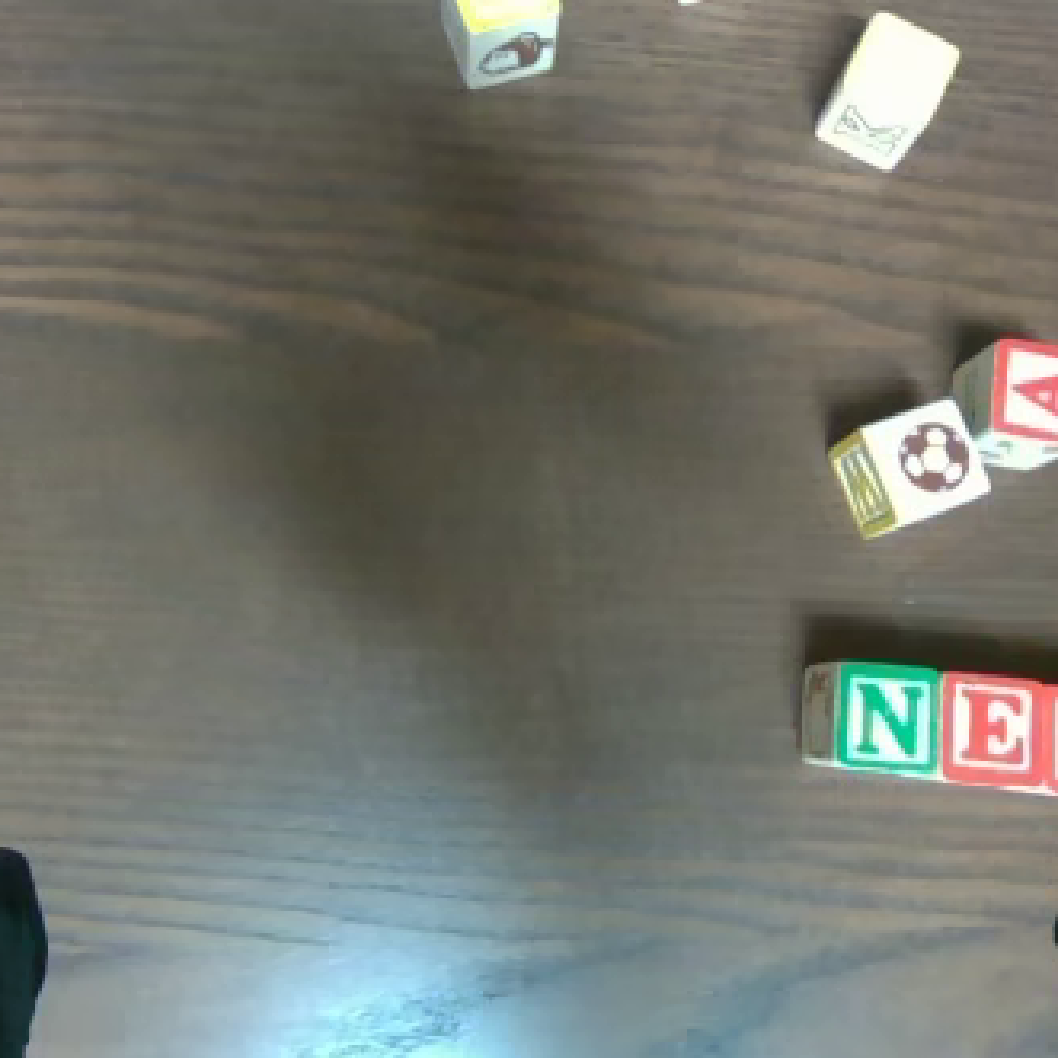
1. Edge to edge, how wide is the red-faced cube @ (992, 755) in millimetres? Return JSON.
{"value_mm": 26}
